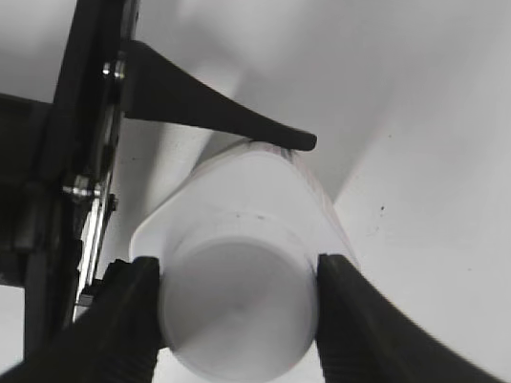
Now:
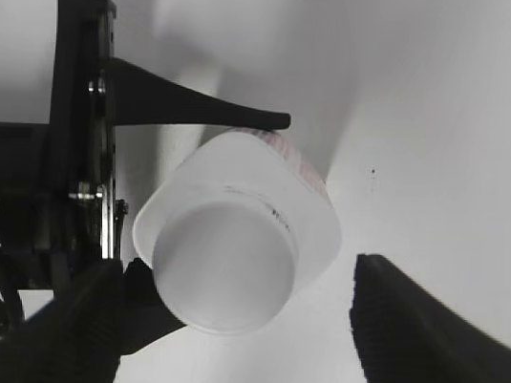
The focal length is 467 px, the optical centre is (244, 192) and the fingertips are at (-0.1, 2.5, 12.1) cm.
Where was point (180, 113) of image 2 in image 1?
[200, 116]
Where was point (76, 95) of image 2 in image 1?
[88, 76]
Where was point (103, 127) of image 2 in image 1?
[111, 115]
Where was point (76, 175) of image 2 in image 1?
[71, 164]
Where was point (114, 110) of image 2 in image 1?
[130, 101]
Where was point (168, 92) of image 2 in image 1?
[192, 92]
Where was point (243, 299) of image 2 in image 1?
[251, 351]
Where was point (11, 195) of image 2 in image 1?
out of view
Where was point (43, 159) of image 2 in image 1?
[39, 143]
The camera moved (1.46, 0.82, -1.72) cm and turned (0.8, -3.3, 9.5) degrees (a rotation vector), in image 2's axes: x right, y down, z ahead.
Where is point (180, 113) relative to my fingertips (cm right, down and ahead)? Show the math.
Match in image 1: (200, 116)
Lens distortion: small
Corrected for the turn = (200, 116) rotated by (-0.8, 3.3, -9.5) degrees = (216, 129)
Parallax in x = 216 - 180 = 36 px
Pixels from centre = 216 - 244 = -28 px
Depth = (focal length × move right - pixels from centre × move ahead) / parallax = (467 × 1.46 - (-28) × (-1.72)) / 36 = (681.82 - 48.16) / 36 = 633.66 / 36 = 17.6 cm
Right of the camera = (x - centre x) × depth / focal length = (180 - 244) × 17.6 / 467 = -2.4 cm
Down from the camera = (y - centre y) × depth / focal length = (113 - 192) × 17.6 / 467 = -3.0 cm
Offset = (right, down, depth) - fingertips = (-2.4, -3.0, 17.6) - (-0.1, 2.5, 12.1) = (-2.3, -5.5, 5.5) cm
Between the fingers? no
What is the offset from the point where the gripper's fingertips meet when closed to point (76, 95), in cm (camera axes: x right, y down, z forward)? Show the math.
Match in image 1: (88, 76)
Lens distortion: small
Corrected for the turn = (88, 76) rotated by (-0.8, 3.3, -9.5) degrees = (102, 109)
Parallax in x = 102 - 76 = 26 px
Pixels from centre = 102 - 244 = -142 px
Depth = (focal length × move right - pixels from centre × move ahead) / parallax = (467 × 1.46 - (-142) × (-1.72)) / 26 = (681.82 - 244.24) / 26 = 437.58 / 26 = 16.8 cm
Right of the camera = (x - centre x) × depth / focal length = (76 - 244) × 16.8 / 467 = -6.0 cm
Down from the camera = (y - centre y) × depth / focal length = (95 - 192) × 16.8 / 467 = -3.5 cm
Offset = (right, down, depth) - fingertips = (-6.0, -3.5, 16.8) - (-0.1, 2.5, 12.1) = (-5.9, -6.0, 4.7) cm
Between the fingers? no
